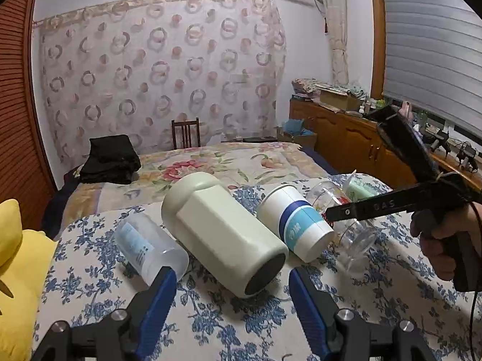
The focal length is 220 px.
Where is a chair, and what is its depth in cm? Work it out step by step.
Pixel: (185, 133)
Edge pixels: (171, 135), (199, 132)
Size in the image = sqrt((199 - 171)^2 + (135 - 132)^2) = 28 px
True size ≈ 25.3 cm
Depth = focal length * true size / size in the image = 220 * 25.3 / 28 = 198.8 cm
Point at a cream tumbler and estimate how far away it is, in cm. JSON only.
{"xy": [225, 234], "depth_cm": 19.7}
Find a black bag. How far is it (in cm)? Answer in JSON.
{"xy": [110, 158], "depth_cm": 96.0}
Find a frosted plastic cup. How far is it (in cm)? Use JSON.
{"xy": [149, 245], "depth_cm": 20.3}
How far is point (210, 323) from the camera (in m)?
0.192
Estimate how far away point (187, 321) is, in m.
0.192
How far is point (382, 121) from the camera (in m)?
0.166
